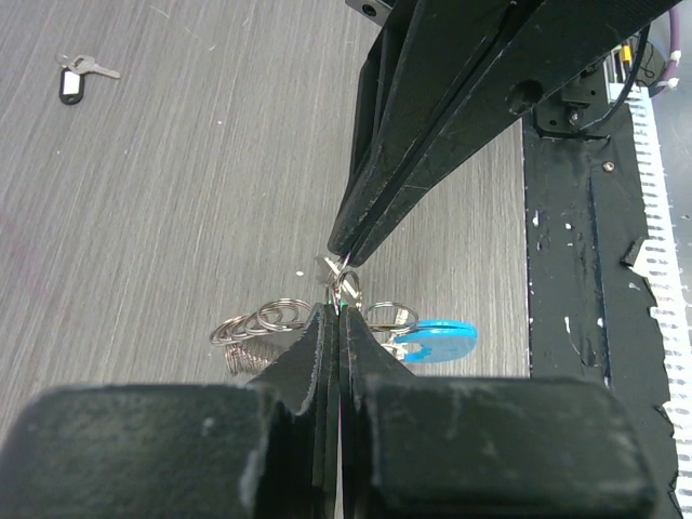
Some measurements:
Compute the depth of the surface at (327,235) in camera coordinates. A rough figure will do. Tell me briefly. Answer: The depth is 367 millimetres.
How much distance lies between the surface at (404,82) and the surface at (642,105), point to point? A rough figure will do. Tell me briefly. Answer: ~421 millimetres
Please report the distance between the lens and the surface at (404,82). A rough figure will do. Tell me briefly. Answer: Its depth is about 114 millimetres.
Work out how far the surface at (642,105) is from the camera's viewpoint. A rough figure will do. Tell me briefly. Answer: Looks like 414 millimetres.
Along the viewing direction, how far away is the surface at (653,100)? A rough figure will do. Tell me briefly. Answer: 416 millimetres.
